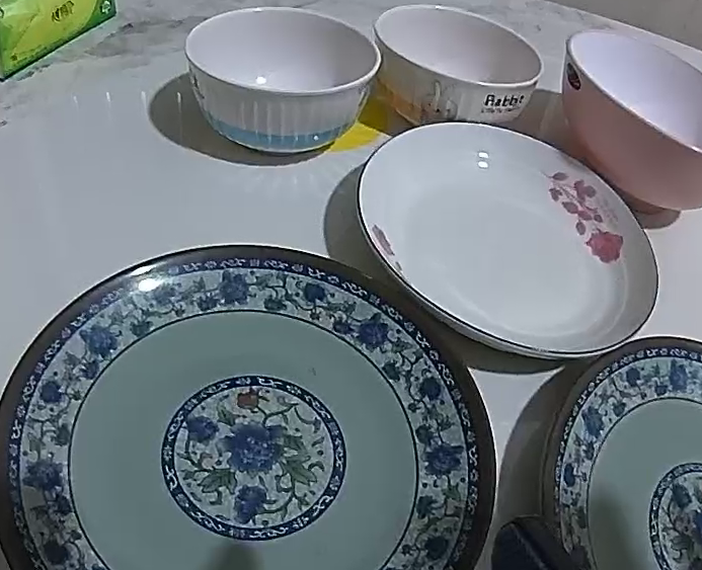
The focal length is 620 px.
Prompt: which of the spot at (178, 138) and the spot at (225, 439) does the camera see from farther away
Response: spot at (178, 138)

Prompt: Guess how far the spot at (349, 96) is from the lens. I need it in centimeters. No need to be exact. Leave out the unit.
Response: 33

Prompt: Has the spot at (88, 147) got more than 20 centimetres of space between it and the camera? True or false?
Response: True

